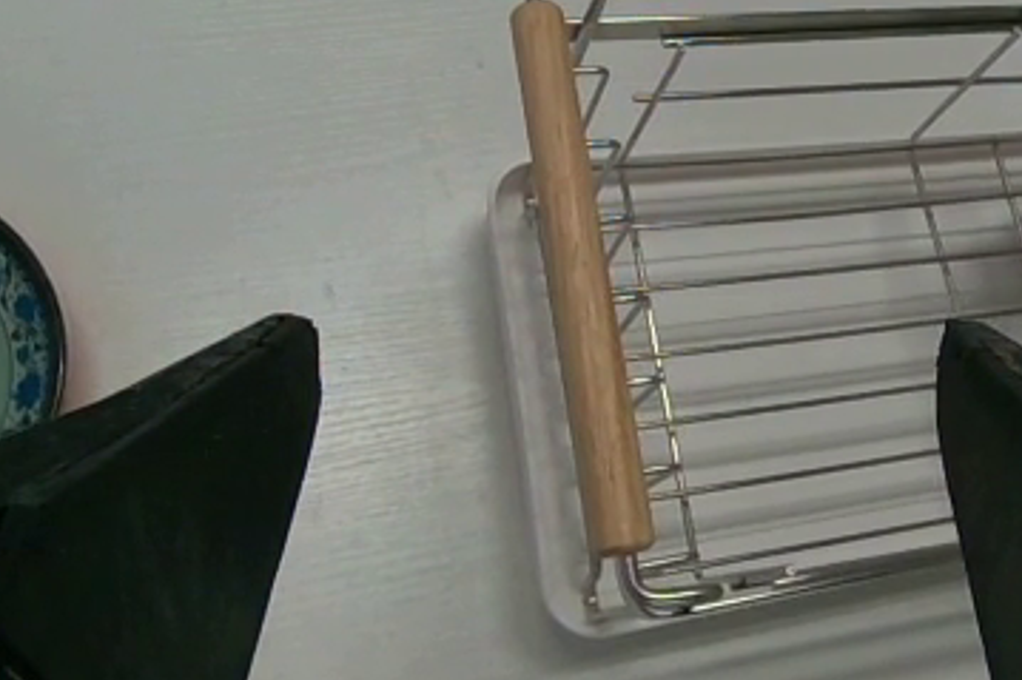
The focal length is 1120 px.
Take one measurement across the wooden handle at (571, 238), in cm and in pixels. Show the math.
Physical size ~ 14.4 cm
Edges: (532, 0), (624, 553)
Size in the image = sqrt((624 - 532)**2 + (553 - 0)**2) = 561 px
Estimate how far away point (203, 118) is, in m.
0.448
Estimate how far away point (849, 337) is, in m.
0.478
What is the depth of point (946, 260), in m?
0.501
